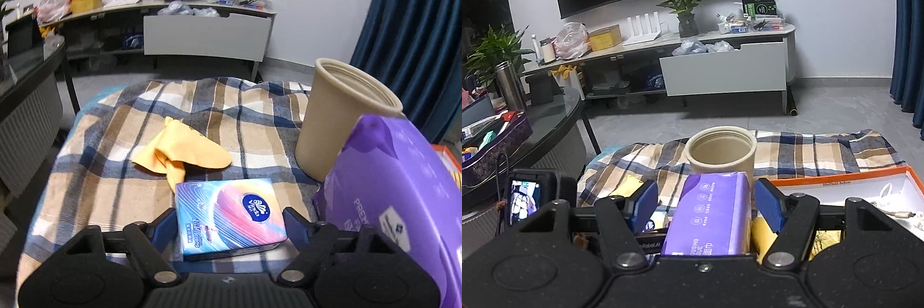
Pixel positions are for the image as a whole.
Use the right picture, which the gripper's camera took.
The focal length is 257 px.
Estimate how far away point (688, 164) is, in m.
0.444
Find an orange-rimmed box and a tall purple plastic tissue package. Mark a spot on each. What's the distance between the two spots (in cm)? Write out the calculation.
Orange-rimmed box: at (842, 180), depth ≈ 30.7 cm
Tall purple plastic tissue package: at (713, 215), depth ≈ 22.0 cm
Gap across the image ≈ 17.7 cm
Depth gap = 30.7 - 22.0 = 8.7 cm
Total distance = sqrt(gap across the image^2 + depth gap^2) = sqrt(17.7^2 + 8.7^2) = 19.7 cm
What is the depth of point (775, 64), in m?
1.145
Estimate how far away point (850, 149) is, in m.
0.402
